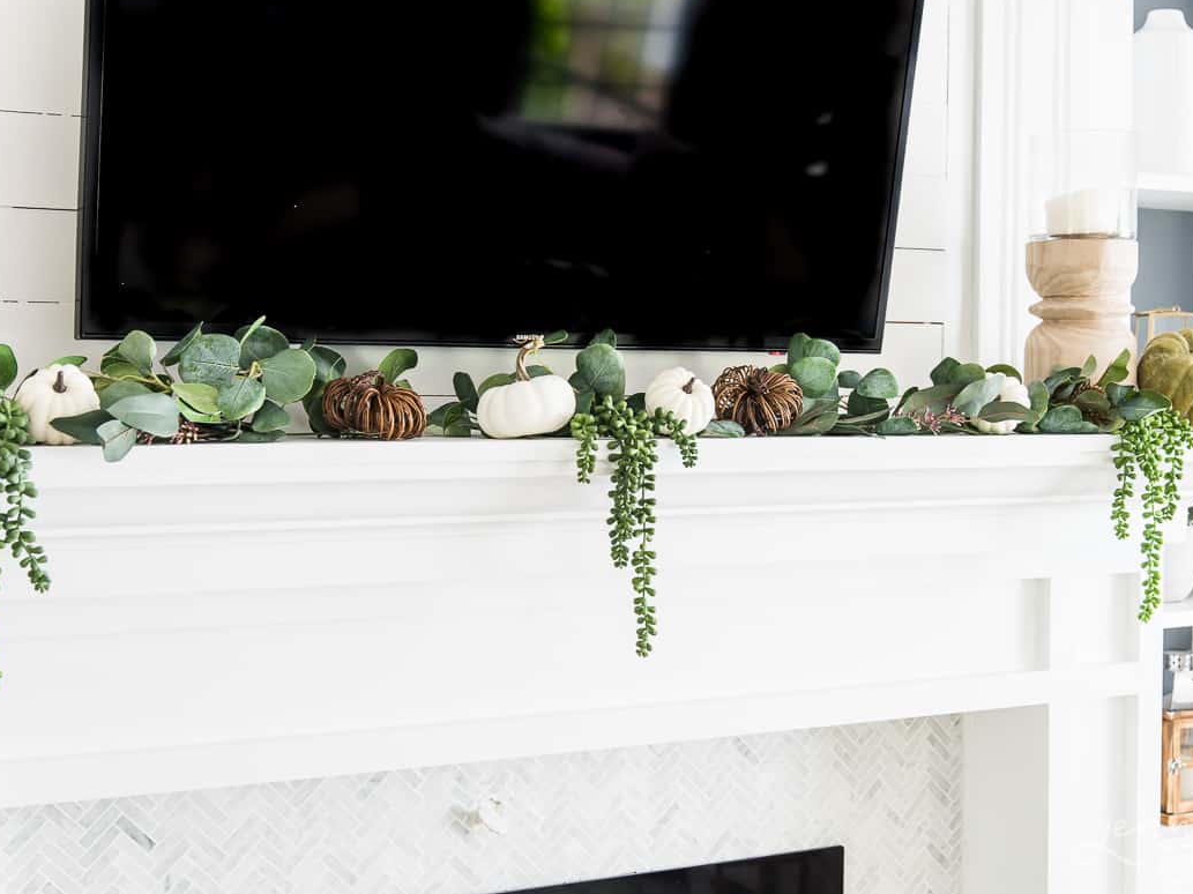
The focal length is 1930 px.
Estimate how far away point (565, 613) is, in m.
2.55
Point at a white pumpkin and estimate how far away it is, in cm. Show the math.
Location: (526, 408)
Edge pixels: (476, 418), (576, 397)
Apparent span = sqrt((576 - 476)^2 + (418 - 397)^2) = 102 px
Physical span ≈ 12.7 cm
Depth = focal length * physical span / apparent span = 1930 * 12.7 / 102 = 240.3 cm
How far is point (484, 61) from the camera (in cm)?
253.9
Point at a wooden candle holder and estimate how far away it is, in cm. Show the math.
Location: (1080, 303)
Edge pixels: (1064, 366), (1097, 239)
Apparent span = sqrt((1097 - 1064)^2 + (366 - 239)^2) = 131 px
Physical span ≈ 18.7 cm
Depth = focal length * physical span / apparent span = 1930 * 18.7 / 131 = 275.5 cm
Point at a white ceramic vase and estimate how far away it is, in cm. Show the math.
Location: (1172, 96)
Edge pixels: (1165, 10), (1177, 174)
Apparent span = sqrt((1177 - 1165)^2 + (174 - 10)^2) = 164 px
Physical span ≈ 27.4 cm
Depth = focal length * physical span / apparent span = 1930 * 27.4 / 164 = 322.5 cm
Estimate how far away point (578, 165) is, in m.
2.61
